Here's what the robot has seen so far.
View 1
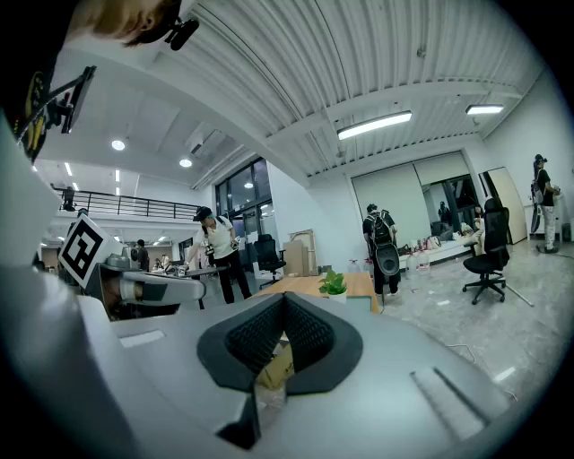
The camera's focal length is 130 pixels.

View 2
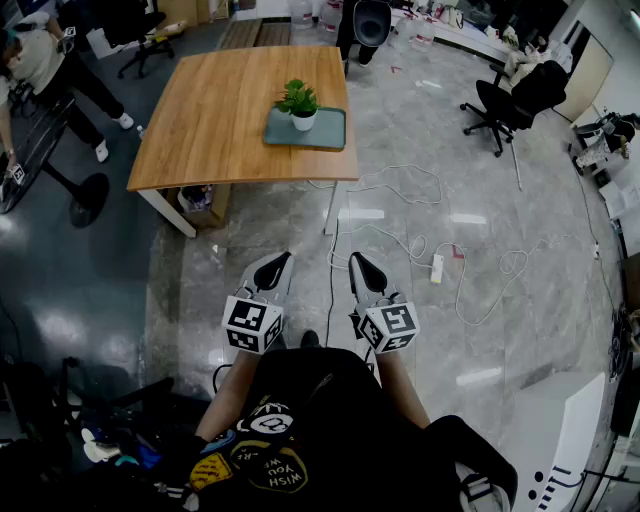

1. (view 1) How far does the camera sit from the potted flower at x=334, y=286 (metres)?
0.69
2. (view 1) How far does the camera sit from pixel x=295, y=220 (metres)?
3.92
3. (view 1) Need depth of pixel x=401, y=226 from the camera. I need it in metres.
2.76
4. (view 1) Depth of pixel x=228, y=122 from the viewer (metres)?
1.35
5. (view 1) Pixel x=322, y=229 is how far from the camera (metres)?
3.55
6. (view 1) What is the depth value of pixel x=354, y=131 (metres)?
1.58
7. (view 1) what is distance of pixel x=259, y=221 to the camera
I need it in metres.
4.97
